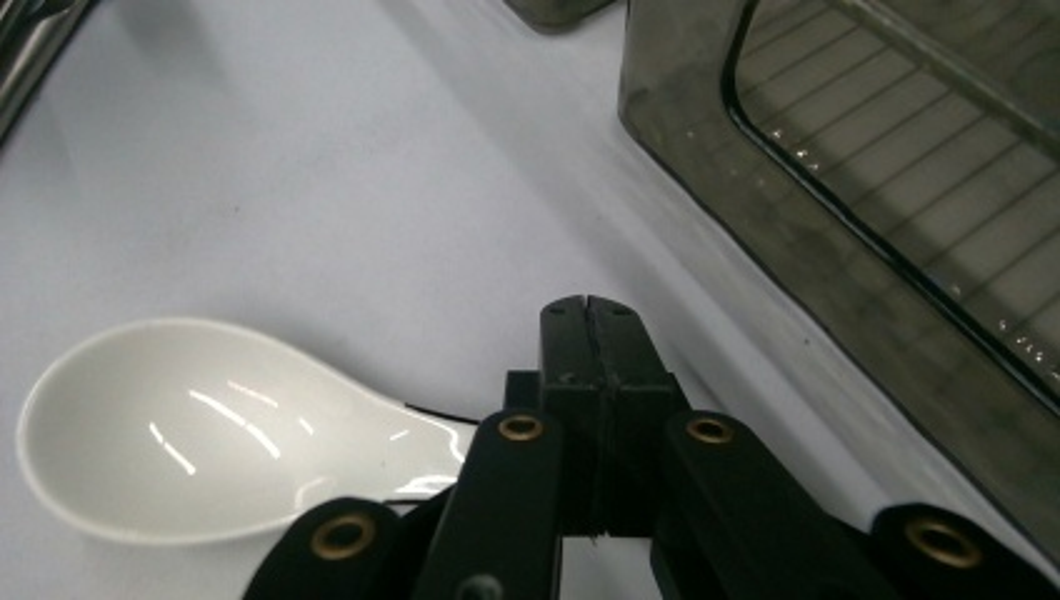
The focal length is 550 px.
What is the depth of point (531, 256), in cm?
13.1
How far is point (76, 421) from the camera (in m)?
0.090
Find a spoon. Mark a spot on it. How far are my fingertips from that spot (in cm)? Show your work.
Where the fingertips would meet: at (572, 332), depth ≈ 11.2 cm
Spoon: at (196, 431), depth ≈ 9.5 cm
Forward = object depth − fingertip depth = 9.5 − 11.2 = -1.7 cm
Right of the fingertips ≈ -6.7 cm
Down from the fingertips ≈ 1.7 cm
Distance = √(forward² + right² + down²) = √((-1.7)² + (-6.7)² + 1.7²) = 7.1 cm
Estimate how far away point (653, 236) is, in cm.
13.1
